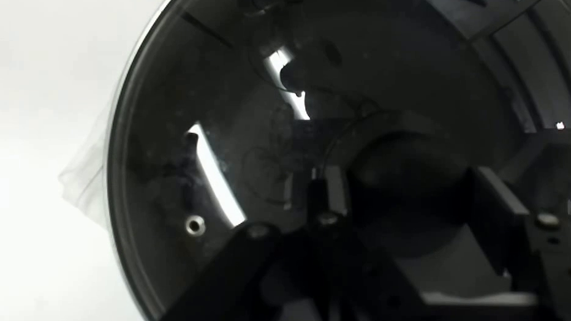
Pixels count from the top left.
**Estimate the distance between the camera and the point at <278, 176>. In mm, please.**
roughly 219 millimeters

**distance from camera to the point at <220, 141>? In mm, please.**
roughly 223 millimeters

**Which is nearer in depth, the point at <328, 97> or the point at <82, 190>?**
the point at <328, 97>

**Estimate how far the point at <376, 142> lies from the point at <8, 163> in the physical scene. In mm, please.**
roughly 299 millimeters

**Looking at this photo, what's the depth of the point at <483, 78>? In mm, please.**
roughly 222 millimeters

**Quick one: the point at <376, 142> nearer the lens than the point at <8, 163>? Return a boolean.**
true

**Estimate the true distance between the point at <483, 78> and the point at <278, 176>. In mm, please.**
roughly 116 millimeters

